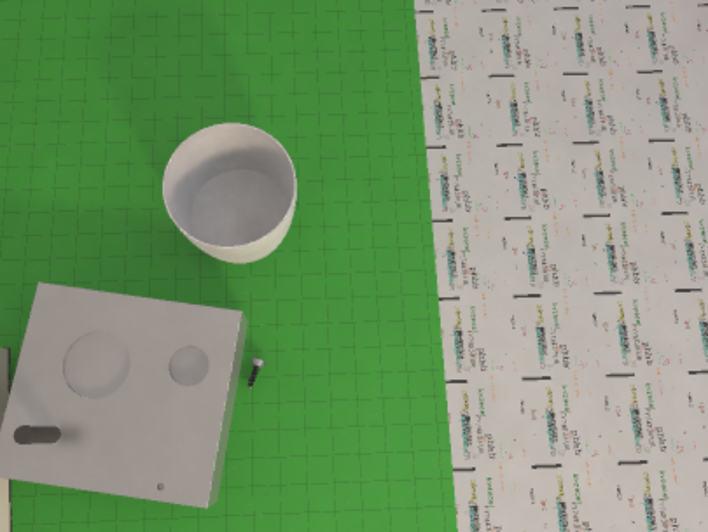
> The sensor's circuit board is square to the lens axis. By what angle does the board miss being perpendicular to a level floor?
75°
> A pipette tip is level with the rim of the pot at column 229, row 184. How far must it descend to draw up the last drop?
68 mm
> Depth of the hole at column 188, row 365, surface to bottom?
8 mm
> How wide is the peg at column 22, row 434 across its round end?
12 mm
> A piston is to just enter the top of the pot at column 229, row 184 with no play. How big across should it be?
98 mm
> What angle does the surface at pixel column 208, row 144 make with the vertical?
4°
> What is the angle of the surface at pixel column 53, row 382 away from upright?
89°
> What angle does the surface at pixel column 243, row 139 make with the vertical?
4°
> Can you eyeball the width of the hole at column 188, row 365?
30 mm
